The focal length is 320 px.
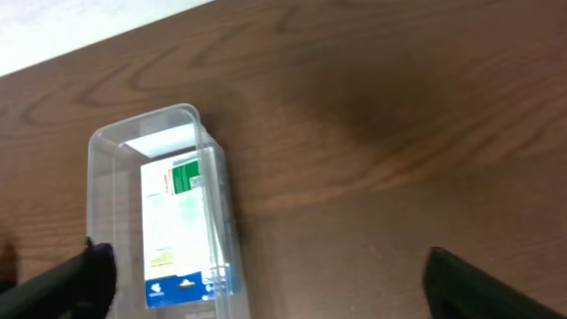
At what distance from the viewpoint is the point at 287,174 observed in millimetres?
388

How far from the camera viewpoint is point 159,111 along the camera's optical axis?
0.332m

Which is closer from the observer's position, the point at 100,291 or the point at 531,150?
the point at 100,291

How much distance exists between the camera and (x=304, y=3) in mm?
456

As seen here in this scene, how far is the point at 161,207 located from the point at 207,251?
3.13 inches

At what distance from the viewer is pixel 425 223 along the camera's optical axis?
1.125 ft

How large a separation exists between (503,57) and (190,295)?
1.464ft

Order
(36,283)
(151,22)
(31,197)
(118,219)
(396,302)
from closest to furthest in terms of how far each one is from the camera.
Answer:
(36,283) → (396,302) → (118,219) → (31,197) → (151,22)

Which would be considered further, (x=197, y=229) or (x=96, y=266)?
(x=197, y=229)

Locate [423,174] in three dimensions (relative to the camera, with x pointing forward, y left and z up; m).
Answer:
(0.357, -0.154, -0.017)

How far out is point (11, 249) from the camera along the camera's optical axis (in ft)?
1.431

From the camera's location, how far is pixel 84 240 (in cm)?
41.6

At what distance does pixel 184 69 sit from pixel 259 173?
0.204 m

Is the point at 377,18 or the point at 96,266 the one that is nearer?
the point at 96,266

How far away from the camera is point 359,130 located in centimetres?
38.6

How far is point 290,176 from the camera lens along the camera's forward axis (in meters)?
0.387

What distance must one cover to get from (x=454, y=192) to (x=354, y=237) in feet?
0.385

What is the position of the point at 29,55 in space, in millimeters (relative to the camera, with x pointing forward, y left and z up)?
(519, 436, 179)

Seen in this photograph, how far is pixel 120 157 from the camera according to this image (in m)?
0.373

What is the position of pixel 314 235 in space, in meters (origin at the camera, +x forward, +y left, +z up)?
(0.361, -0.035, -0.085)

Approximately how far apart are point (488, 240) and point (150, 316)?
381 mm

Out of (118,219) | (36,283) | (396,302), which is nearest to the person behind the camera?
(36,283)

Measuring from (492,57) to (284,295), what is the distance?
36.5cm
